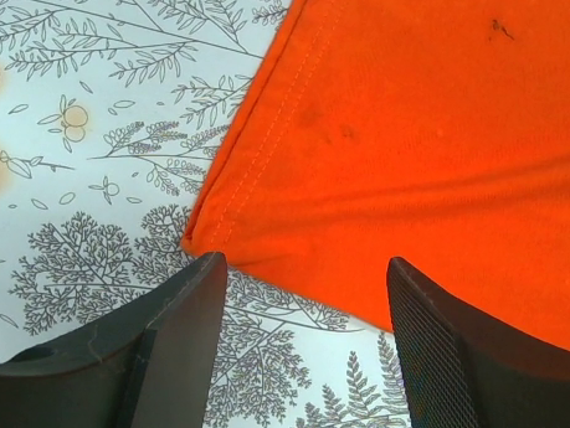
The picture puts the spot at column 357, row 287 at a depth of 24.0 cm.
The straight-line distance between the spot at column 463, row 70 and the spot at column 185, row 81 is 13.9 cm.
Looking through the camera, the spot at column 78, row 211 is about 22.4 cm away.
